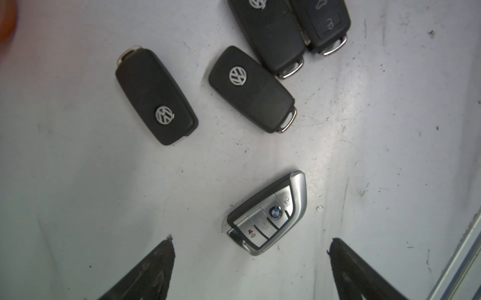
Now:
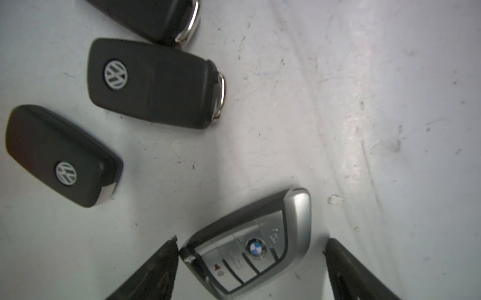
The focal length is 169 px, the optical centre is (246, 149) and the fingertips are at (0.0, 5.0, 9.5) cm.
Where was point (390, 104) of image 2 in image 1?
[368, 170]
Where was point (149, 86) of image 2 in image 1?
[255, 94]
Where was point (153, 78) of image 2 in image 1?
[260, 91]
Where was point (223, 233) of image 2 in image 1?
[253, 207]
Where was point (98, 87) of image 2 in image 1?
[219, 74]
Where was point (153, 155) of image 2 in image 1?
[221, 130]
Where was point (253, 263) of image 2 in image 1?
[274, 223]
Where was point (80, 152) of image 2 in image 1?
[182, 106]
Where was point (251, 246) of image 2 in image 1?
[272, 212]
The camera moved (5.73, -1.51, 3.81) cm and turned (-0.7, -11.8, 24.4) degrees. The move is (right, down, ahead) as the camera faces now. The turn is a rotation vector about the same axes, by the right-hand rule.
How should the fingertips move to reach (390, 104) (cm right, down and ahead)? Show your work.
Match in image 1: (368, 170)
Lens distortion: small
Corrected for the turn = (368, 170) rotated by (0.7, 11.8, -24.4) degrees = (427, 101)
Parallax in x = 427 - 390 = 37 px
Pixels from centre = 427 - 246 = 181 px
Depth = (focal length * move right - pixels from centre * move ahead) / parallax = (169 * 5.73 - 181 * 3.81) / 37 = (968.37 - 689.61) / 37 = 278.76 / 37 = 7.5 cm
Right of the camera = (x - centre x) * depth / focal length = (390 - 246) * 7.5 / 169 = 6.4 cm
Down from the camera = (y - centre y) * depth / focal length = (104 - 149) * 7.5 / 169 = -2.0 cm
From the fingertips = (right, down, depth) - fingertips = (6.4, -2.0, 7.5) - (0.0, 5.0, 9.5) = (6.4, -7.0, -2.0) cm
Between the fingers? no
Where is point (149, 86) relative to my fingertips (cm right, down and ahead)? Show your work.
Match in image 1: (255, 94)
Lens distortion: small
Corrected for the turn = (255, 94) rotated by (0.7, 11.8, -24.4) degrees = (265, 85)
Parallax in x = 265 - 149 = 116 px
Pixels from centre = 265 - 246 = 19 px
Depth = (focal length * move right - pixels from centre * move ahead) / parallax = (169 * 5.73 - 19 * 3.81) / 116 = (968.37 - 72.39) / 116 = 895.98 / 116 = 7.7 cm
Right of the camera ≈ -4.5 cm
Down from the camera ≈ -2.7 cm
From the fingertips = (right, down, depth) - fingertips = (-4.5, -2.7, 7.7) - (0.0, 5.0, 9.5) = (-4.5, -7.7, -1.8) cm
Between the fingers? no
